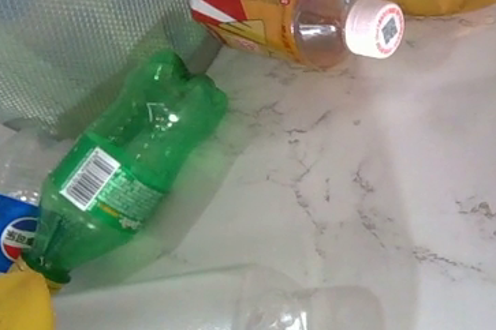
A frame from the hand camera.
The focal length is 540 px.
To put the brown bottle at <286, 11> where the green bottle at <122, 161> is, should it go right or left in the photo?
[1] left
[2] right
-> 1
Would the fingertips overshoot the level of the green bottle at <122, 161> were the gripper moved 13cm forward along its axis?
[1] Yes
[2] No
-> 2
